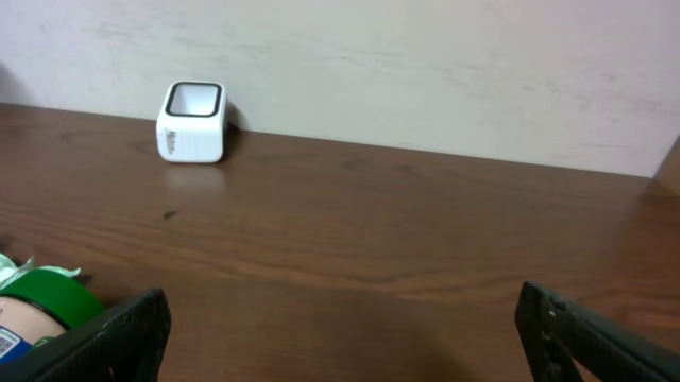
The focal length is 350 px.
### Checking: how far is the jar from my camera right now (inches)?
8.1

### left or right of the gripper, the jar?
left

